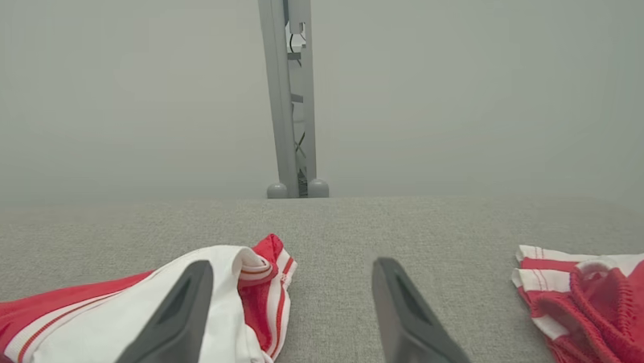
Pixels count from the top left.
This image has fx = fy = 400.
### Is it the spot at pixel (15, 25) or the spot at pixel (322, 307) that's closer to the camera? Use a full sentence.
Comparing the spot at pixel (15, 25) with the spot at pixel (322, 307), the nearer to the camera is the spot at pixel (322, 307).

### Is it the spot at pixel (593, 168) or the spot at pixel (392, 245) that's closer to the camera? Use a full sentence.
Comparing the spot at pixel (593, 168) with the spot at pixel (392, 245), the nearer to the camera is the spot at pixel (392, 245).

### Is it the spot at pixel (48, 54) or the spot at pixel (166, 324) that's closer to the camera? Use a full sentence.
Comparing the spot at pixel (48, 54) with the spot at pixel (166, 324), the nearer to the camera is the spot at pixel (166, 324).

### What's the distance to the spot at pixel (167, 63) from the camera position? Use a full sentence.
The camera sees the spot at pixel (167, 63) at a depth of 65.0 centimetres.

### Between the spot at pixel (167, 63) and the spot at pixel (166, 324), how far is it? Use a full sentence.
The distance from the spot at pixel (166, 324) to the spot at pixel (167, 63) is 65.1 centimetres.

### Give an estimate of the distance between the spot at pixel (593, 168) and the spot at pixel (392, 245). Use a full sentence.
The direct distance between the spot at pixel (593, 168) and the spot at pixel (392, 245) works out to 56.6 centimetres.

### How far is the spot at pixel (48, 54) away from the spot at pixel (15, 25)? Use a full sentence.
The direct distance between the spot at pixel (48, 54) and the spot at pixel (15, 25) works out to 6.0 centimetres.

